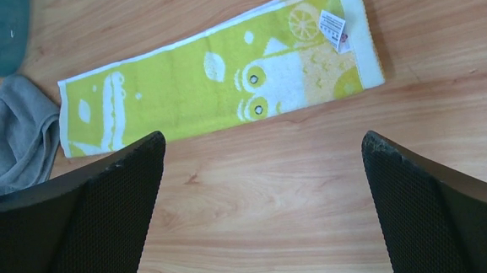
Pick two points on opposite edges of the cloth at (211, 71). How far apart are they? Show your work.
Real span ≈ 12.1 cm
Opposite edges: (197, 34), (232, 126)
Apparent span = √((232 − 197)² + (126 − 34)²) = 98 px
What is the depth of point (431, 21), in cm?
28.3
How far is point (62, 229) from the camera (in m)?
0.07
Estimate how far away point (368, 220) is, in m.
0.30
